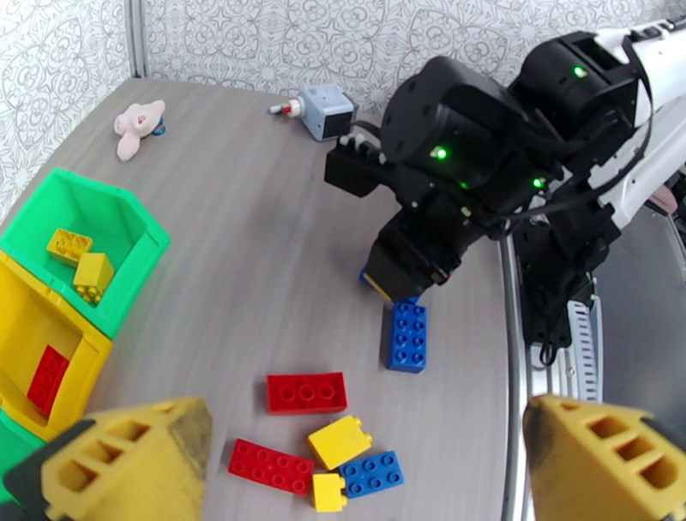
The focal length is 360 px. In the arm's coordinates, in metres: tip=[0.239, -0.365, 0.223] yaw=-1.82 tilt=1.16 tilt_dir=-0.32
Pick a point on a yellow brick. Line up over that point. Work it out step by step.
Yellow brick: at (327, 498)
Spot straight below the gripper: (318, 464)
Offset right in the image ≈ 0.006 m
Offset up in the image ≈ -0.028 m
Image right, in the arm's axes = (cos(yaw), sin(yaw)) = (cos(-1.82), sin(-1.82)) = (-0.247, -0.969)
Image up, in the arm's axes = (-sin(yaw), cos(yaw)) = (0.969, -0.247)
Move = offset right · image right + offset up · image up = 0.006 · (-0.247, -0.969) + (-0.028) · (0.969, -0.247) = (-0.029, 0.001) m
Goal = tip + move = (0.239, -0.365) + (-0.029, 0.001) = (0.210, -0.364) m
Length of the move = √((-0.029)² + 0.001²) = 0.029 m
Lined up before moving (within 0.02 m)? 0.029 ≥ 0.02, so no
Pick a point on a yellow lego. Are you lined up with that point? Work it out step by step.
Yellow lego: at (341, 440)
Spot straight below the gripper: (318, 464)
Offset right in the image ≈ 0.017 m
Offset up in the image ≈ 0.020 m
Image right, in the arm's axes = (cos(yaw), sin(yaw)) = (cos(-1.82), sin(-1.82)) = (-0.247, -0.969)
Image up, in the arm's axes = (-sin(yaw), cos(yaw)) = (0.969, -0.247)
Move = offset right · image right + offset up · image up = 0.017 · (-0.247, -0.969) + 0.020 · (0.969, -0.247) = (0.015, -0.021) m
Goal = tip + move = (0.239, -0.365) + (0.015, -0.021) = (0.254, -0.386) m
Length of the move = √(0.015² + (-0.021)²) = 0.026 m
Lined up (within 0.02 m)? 0.026 ≥ 0.02, so no
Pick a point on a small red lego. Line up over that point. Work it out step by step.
Small red lego: at (291, 393)
Spot straight below the gripper: (318, 464)
Offset right in the image ≈ -0.023 m
Offset up in the image ≈ 0.059 m
Image right, in the arm's axes = (cos(yaw), sin(yaw)) = (cos(-1.82), sin(-1.82)) = (-0.247, -0.969)
Image up, in the arm's axes = (-sin(yaw), cos(yaw)) = (0.969, -0.247)
Move = offset right · image right + offset up · image up = -0.023 · (-0.247, -0.969) + 0.059 · (0.969, -0.247) = (0.063, 0.008) m
Goal = tip + move = (0.239, -0.365) + (0.063, 0.008) = (0.302, -0.357) m
Length of the move = √(0.063² + 0.008²) = 0.064 m
Lined up before moving (within 0.02 m)? 0.064 ≥ 0.02, so no
